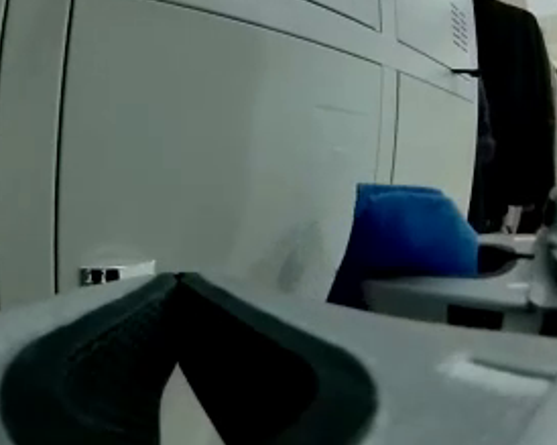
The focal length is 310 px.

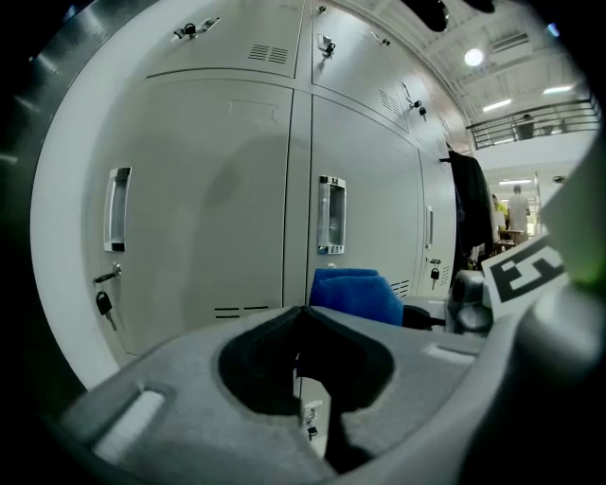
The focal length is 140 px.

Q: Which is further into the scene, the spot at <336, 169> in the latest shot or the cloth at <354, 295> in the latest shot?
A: The spot at <336, 169> in the latest shot
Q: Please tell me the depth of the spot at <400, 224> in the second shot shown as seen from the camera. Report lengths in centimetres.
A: 24.2 cm
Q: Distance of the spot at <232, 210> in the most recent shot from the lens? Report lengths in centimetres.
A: 14.8 cm
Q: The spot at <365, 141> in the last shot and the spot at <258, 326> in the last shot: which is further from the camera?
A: The spot at <365, 141> in the last shot
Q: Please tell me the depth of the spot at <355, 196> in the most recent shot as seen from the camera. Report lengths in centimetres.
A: 20.2 cm
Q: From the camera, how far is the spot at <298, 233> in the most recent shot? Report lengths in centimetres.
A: 17.6 cm
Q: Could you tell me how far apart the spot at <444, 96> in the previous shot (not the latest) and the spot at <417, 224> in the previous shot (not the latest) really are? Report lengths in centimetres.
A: 27.3 cm
